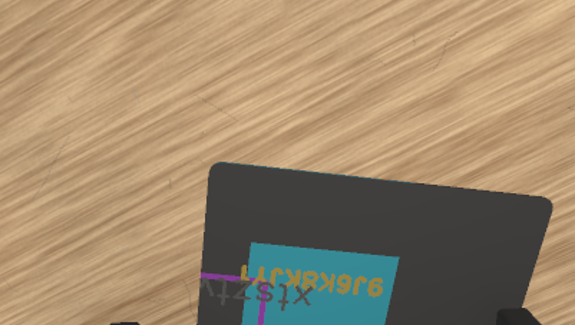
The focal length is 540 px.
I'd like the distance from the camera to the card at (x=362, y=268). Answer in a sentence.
The card at (x=362, y=268) is at a depth of 0.137 m.
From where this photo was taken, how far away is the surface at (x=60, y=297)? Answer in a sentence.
The picture puts the surface at (x=60, y=297) at a depth of 0.137 m.
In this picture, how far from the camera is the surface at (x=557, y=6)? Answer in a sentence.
The camera sees the surface at (x=557, y=6) at a depth of 0.123 m.
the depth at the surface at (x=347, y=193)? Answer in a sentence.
Seen from the camera, the surface at (x=347, y=193) lies at a depth of 0.131 m.
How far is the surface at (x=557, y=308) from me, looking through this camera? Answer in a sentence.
Looking through the camera, the surface at (x=557, y=308) is about 0.143 m away.
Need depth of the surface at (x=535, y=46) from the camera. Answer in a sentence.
The camera sees the surface at (x=535, y=46) at a depth of 0.125 m.
